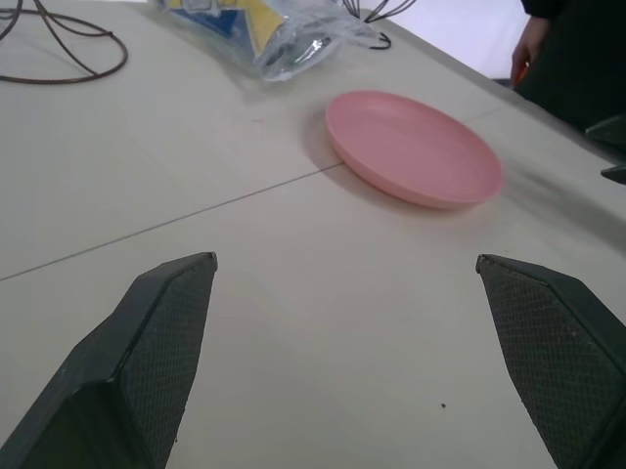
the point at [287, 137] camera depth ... 37.5 cm
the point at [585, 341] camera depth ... 6.4 cm
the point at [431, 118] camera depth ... 45.4 cm
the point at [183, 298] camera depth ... 7.9 cm
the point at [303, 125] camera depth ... 39.7 cm
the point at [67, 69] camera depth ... 36.2 cm
